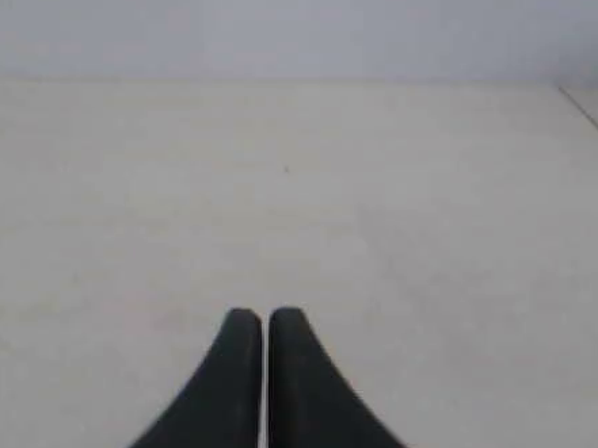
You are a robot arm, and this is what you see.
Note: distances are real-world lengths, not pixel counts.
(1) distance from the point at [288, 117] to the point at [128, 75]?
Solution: Roughly 169 mm.
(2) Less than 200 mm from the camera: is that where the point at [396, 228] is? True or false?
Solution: False.
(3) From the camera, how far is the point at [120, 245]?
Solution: Roughly 435 mm.
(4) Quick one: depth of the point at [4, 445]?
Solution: Roughly 309 mm.
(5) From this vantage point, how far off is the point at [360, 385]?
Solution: Roughly 353 mm.
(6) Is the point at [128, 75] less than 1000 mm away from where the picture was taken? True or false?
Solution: True.
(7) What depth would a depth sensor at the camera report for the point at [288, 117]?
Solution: Roughly 606 mm.
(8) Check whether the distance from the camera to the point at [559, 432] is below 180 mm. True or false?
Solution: False.
